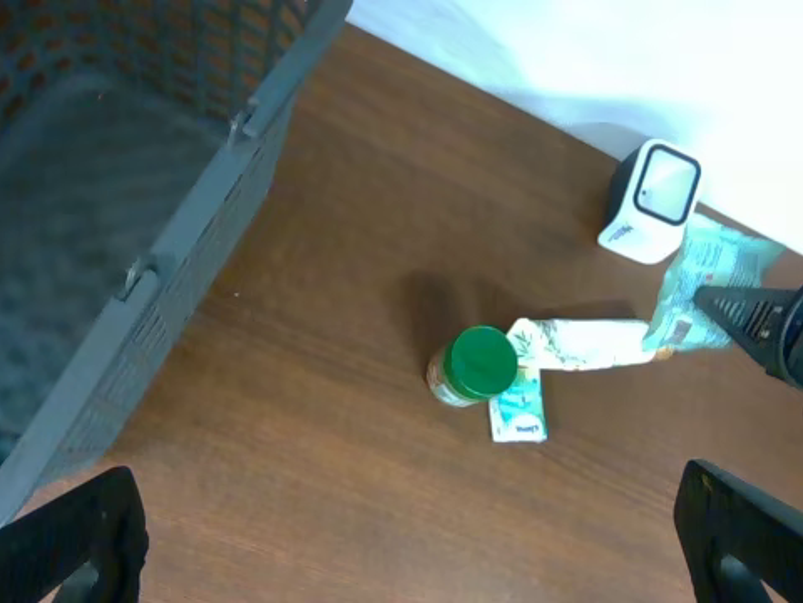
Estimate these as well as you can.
Operator: how far is the hand from the jar at [472, 365] at the finger tips
Report lengths in cm.
Robot: Distance is 41.0cm.
